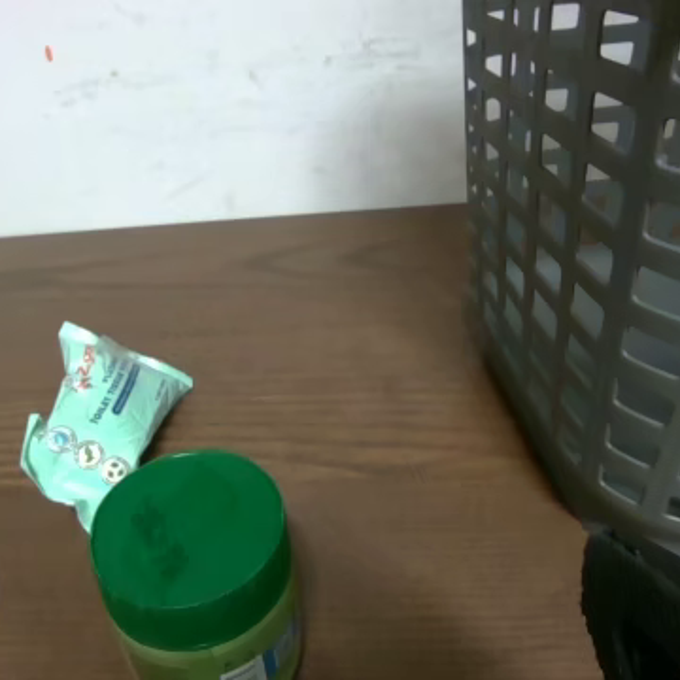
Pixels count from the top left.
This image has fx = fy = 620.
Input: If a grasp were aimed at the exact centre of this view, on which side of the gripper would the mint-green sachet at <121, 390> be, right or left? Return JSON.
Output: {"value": "left"}
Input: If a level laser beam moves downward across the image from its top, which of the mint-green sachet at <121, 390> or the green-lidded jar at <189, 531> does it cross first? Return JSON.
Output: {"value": "the mint-green sachet"}
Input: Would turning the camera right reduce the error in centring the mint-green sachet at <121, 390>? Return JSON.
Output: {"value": "no"}
